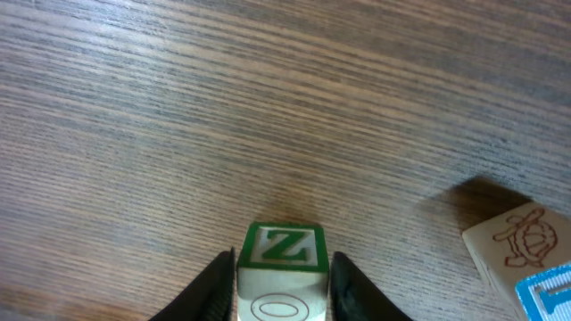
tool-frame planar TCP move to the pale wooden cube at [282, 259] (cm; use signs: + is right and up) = (0.0, 0.2)
